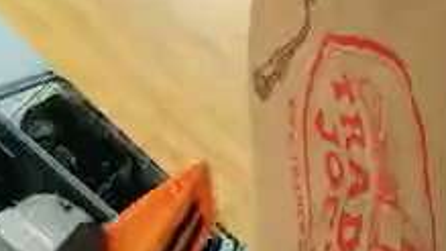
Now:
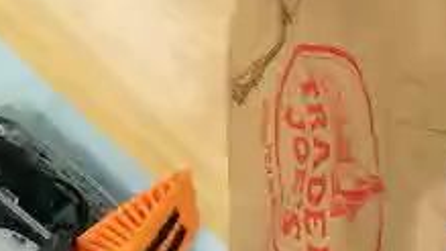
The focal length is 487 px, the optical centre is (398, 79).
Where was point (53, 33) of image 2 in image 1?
[51, 6]
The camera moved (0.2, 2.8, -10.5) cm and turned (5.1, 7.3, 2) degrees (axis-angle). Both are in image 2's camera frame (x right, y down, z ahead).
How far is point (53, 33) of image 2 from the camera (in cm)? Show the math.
In image 1: (51, 6)
Lens distortion: small
Corrected for the turn = (51, 6) rotated by (-5.1, -7.3, -2) degrees = (-51, 59)
Disparity in x = -51 - 53 = -104 px
Pixels from centre = -51 - 398 = -449 px
Depth = (focal length * move right - pixels from centre * move ahead) / disparity = (487 * 0.2 - (-449) * (-10.5)) / (-104) = (97.4 - 4714.5) / (-104) = -4617.1 / (-104) = 44.4 cm
